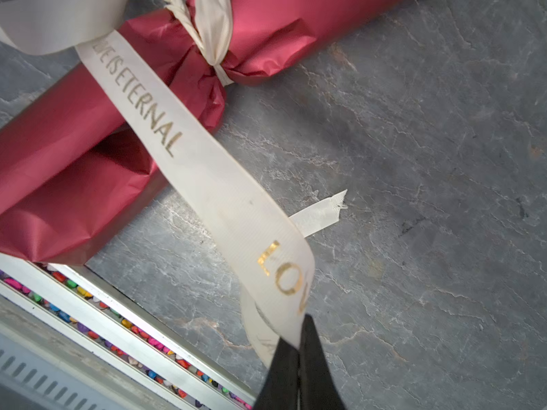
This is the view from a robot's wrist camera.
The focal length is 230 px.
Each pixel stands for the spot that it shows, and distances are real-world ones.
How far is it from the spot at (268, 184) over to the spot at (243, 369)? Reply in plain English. 195 millimetres
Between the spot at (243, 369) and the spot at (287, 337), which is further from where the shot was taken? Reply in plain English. The spot at (243, 369), I'd say.
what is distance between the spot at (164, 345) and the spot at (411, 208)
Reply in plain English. Close to 295 millimetres.
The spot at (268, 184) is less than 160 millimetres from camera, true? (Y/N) N.
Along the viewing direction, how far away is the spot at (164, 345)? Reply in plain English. Somewhere near 262 millimetres.
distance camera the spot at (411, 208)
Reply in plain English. It's about 231 millimetres away.
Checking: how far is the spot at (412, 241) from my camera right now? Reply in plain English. 238 millimetres from the camera.
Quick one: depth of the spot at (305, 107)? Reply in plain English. Somewhere near 209 millimetres.
